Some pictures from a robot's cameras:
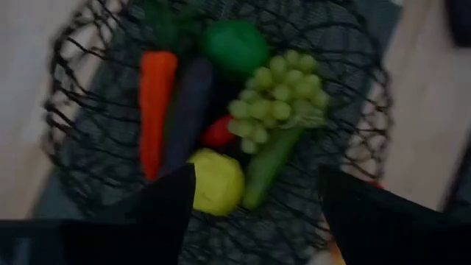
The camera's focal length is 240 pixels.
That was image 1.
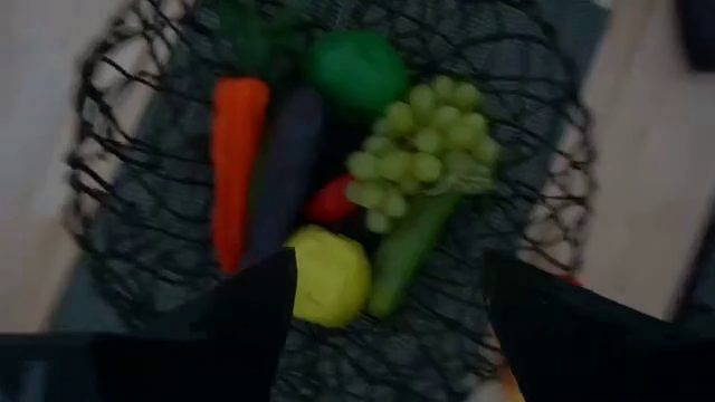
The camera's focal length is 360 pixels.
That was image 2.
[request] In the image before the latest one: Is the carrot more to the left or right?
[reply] left
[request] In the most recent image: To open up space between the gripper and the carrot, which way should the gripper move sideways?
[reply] right
